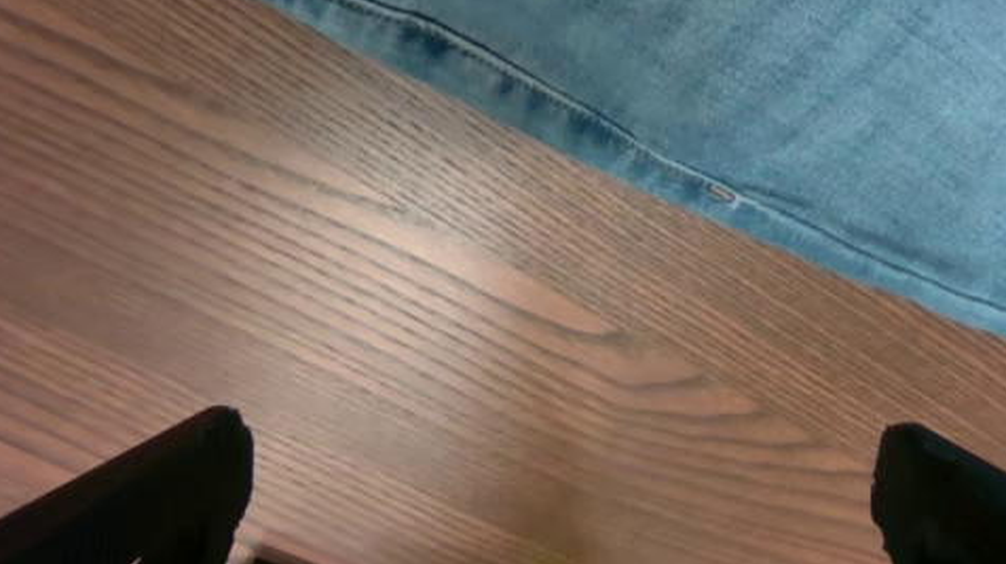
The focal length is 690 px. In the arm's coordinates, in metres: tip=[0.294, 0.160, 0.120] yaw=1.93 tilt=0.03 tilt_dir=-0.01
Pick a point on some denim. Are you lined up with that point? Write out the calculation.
Denim: at (869, 30)
Going straight down, the gripper lands at: (571, 117)
Gap right in the image: about 0.086 m
Gap up in the image: about 0.029 m
Image right, in the arm's axes = (cos(yaw), sin(yaw)) = (cos(1.93), sin(1.93)) = (-0.352, 0.936)
Image up, in the arm's axes = (-sin(yaw), cos(yaw)) = (-0.936, -0.352)
Move = gap right * image right + gap up * image up = 0.086 * (-0.352, 0.936) + 0.029 * (-0.936, -0.352) = (-0.057, 0.070) m
Goal = tip + move = (0.294, 0.160) + (-0.057, 0.070) = (0.237, 0.230) m
Length of the move = sqrt((-0.057)^2 + 0.070^2) = 0.090 m
Lined up (within 0.02 m)? 0.090 >= 0.02, so no
